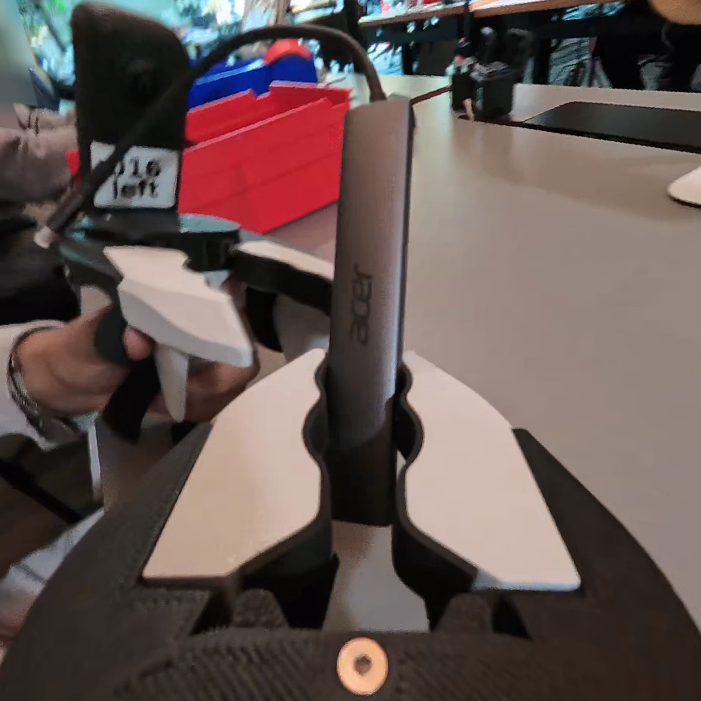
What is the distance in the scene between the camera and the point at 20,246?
92.4 cm

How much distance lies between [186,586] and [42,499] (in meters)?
1.170

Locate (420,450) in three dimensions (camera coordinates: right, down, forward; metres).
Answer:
(0.015, 0.022, 0.088)

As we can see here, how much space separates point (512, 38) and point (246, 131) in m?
0.450

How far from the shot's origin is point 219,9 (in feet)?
16.179

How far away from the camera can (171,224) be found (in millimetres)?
213

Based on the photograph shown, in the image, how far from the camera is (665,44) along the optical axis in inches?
55.76

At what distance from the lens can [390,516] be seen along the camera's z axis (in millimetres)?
111

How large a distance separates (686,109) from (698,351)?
446 millimetres

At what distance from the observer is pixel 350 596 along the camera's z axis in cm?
16.8

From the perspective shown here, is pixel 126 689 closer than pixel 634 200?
Yes

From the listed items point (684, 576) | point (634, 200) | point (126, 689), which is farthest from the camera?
point (634, 200)

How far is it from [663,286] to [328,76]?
1200 mm

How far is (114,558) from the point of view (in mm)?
65

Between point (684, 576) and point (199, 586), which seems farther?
point (684, 576)

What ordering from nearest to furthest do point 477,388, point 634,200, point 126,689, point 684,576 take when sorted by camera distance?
point 126,689, point 684,576, point 477,388, point 634,200

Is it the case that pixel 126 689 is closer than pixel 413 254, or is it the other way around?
pixel 126 689

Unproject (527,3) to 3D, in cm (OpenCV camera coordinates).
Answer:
(71.5, -137.6, 174.4)

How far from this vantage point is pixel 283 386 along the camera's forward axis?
109 millimetres

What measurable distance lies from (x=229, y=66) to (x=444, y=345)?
90.6 cm

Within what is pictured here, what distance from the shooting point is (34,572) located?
0.963 ft

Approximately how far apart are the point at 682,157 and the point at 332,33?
1.388 ft

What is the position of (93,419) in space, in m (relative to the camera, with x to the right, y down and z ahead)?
(-0.172, 0.048, 0.282)
